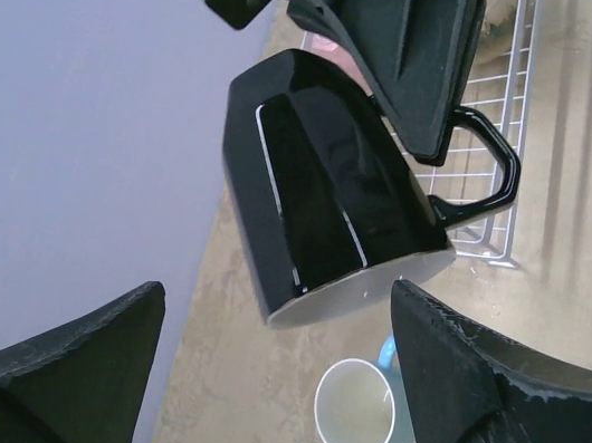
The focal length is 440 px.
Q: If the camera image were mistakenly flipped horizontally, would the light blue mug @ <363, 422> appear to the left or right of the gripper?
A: Left
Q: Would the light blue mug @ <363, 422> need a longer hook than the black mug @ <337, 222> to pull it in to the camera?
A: Yes
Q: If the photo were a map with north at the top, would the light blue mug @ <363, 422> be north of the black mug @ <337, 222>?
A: No
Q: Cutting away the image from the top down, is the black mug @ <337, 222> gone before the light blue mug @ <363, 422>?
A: Yes
